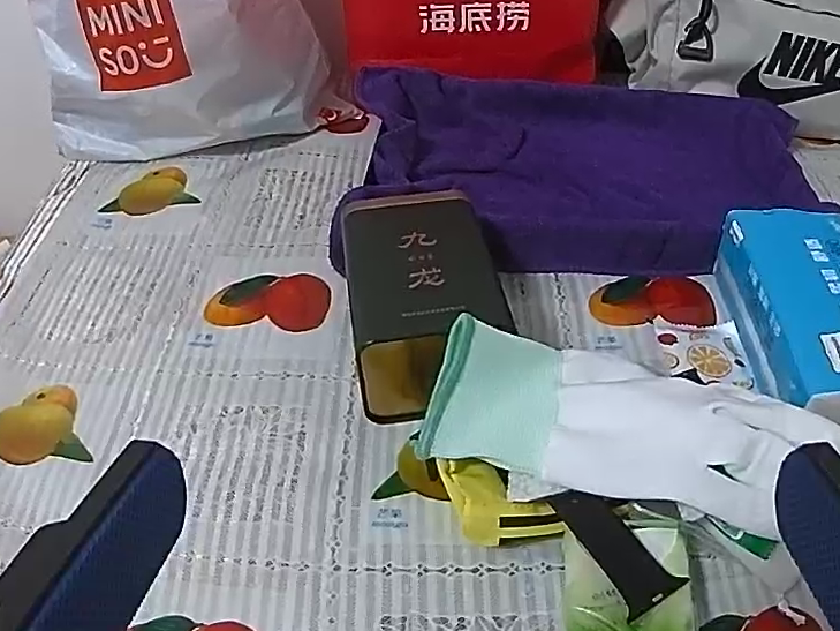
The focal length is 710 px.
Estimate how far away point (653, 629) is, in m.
0.251
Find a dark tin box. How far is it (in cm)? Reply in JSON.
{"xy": [421, 293], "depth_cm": 35.8}
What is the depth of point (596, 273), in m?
0.469
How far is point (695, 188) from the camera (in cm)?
54.5
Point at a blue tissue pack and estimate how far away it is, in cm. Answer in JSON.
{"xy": [824, 320], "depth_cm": 35.0}
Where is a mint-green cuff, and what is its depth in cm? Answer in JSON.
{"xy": [497, 400], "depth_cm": 32.2}
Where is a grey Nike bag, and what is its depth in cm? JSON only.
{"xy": [784, 49], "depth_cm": 58.7}
